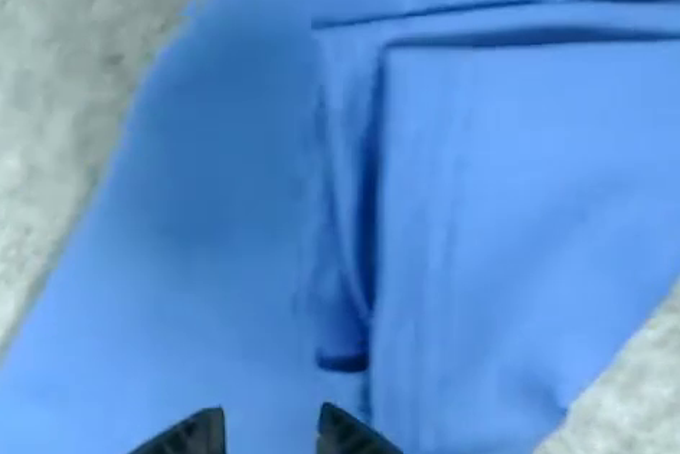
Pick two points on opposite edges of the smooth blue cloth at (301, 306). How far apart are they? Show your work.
Physical size: about 13.2 cm
Edge pixels: (95, 201), (546, 433)
Size in the image = sqrt((546 - 95)^2 + (433 - 201)^2) = 507 px
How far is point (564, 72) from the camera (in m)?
0.14
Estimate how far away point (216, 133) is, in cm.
16.4
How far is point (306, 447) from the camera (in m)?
0.19
